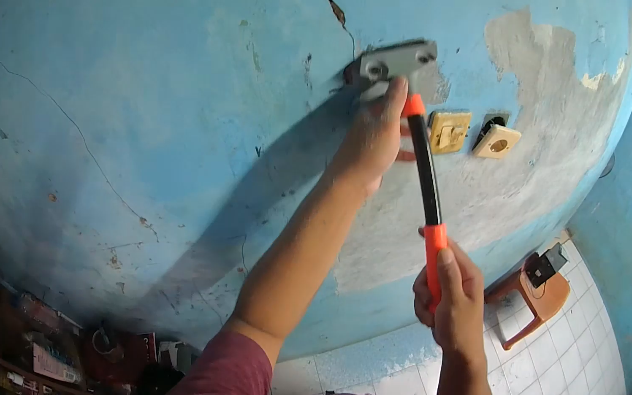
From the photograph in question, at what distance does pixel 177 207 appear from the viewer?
346 mm

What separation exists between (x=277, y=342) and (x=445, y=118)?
396 mm

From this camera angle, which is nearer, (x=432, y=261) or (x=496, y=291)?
(x=432, y=261)

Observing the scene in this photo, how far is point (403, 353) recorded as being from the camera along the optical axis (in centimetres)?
132.6

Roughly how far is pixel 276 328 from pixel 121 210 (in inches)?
11.39

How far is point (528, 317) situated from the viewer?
133.4cm

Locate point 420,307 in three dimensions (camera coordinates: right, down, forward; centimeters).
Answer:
(12.0, 12.4, 26.1)

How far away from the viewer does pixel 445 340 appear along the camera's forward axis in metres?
0.23

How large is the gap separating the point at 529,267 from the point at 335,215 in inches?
68.33

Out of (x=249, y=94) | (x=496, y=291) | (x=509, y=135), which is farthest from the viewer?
(x=496, y=291)

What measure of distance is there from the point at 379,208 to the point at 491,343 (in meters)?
1.68

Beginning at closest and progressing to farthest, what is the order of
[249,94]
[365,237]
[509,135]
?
[249,94]
[509,135]
[365,237]

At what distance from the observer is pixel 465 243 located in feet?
2.32

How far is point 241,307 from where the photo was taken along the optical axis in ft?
1.00

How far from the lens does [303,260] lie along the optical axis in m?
0.28

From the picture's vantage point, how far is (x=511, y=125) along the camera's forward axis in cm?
38.3

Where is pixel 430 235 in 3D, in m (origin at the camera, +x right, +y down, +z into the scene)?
(0.120, 0.039, 0.251)

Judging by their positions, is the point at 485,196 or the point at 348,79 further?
the point at 485,196

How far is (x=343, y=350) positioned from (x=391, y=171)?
4.454 feet

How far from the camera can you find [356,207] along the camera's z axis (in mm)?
275

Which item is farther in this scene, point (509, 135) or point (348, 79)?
point (509, 135)

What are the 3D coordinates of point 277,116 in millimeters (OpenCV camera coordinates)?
(-45, -96, 292)

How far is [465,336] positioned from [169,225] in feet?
1.42
